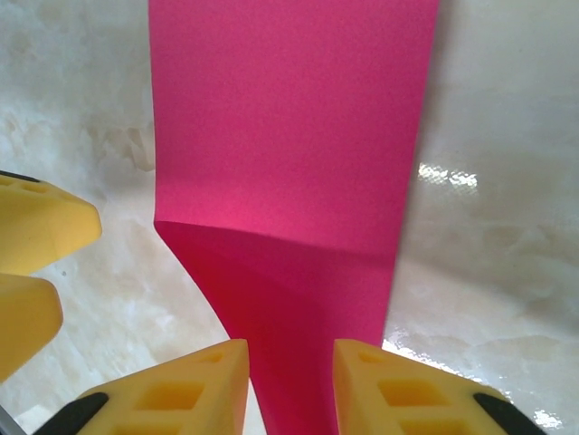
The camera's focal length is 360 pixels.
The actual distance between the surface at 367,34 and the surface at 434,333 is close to 10.2 cm.
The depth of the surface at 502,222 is 10.6 cm.
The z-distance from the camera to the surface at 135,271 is 19.6 cm.
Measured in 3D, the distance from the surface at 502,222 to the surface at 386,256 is 3.7 cm.
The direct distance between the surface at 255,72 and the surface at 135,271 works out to 12.6 cm.
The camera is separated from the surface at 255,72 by 13.8 cm.
